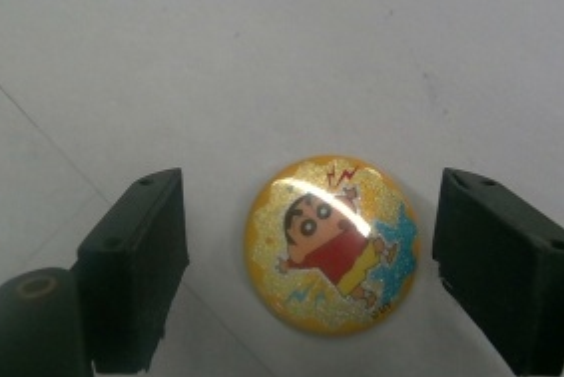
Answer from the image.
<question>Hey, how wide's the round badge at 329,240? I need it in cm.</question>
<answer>4.2</answer>
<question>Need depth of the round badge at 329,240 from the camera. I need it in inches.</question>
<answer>4.2</answer>
